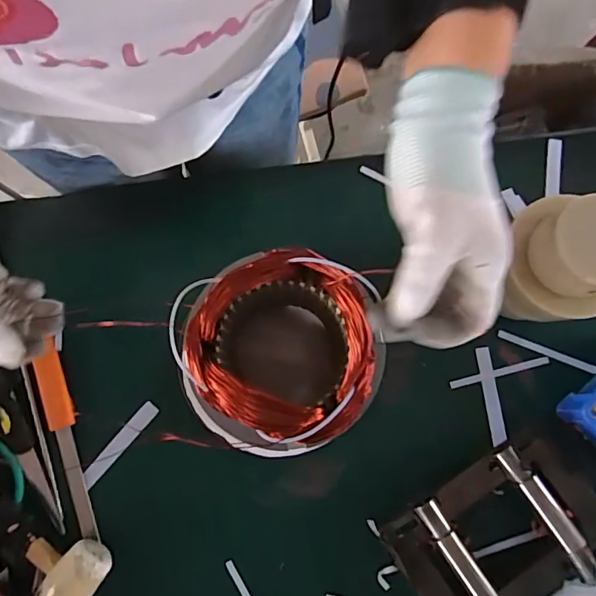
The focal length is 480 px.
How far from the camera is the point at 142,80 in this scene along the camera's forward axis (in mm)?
264

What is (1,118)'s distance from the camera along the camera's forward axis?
1.229ft

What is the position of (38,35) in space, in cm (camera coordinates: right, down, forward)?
(-11.4, -11.5, 20.5)

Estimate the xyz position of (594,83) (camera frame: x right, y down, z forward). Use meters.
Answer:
(0.558, -0.406, 0.953)

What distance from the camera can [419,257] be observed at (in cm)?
28.2

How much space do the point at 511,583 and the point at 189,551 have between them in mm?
315

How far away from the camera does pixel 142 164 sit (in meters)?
0.405

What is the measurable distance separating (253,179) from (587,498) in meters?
0.496

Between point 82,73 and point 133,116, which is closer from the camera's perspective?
point 82,73

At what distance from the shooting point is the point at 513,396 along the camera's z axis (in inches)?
20.63

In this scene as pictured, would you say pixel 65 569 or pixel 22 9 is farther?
pixel 65 569

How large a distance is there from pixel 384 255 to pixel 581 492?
30.5cm

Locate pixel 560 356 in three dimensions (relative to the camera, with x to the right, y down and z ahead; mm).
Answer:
(281, 63, 537)

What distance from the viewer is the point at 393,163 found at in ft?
1.030

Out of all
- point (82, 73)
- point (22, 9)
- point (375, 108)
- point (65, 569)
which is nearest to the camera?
point (22, 9)

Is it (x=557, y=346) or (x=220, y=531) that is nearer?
(x=220, y=531)

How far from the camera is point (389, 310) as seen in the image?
0.990 ft

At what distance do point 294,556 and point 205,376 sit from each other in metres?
0.255

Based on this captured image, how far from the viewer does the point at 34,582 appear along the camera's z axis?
464mm

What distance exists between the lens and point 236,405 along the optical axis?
0.348 meters

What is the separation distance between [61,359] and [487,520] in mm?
486

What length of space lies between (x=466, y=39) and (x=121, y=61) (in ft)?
0.626

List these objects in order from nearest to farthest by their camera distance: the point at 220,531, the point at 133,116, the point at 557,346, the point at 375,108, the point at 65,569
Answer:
the point at 133,116, the point at 65,569, the point at 220,531, the point at 557,346, the point at 375,108
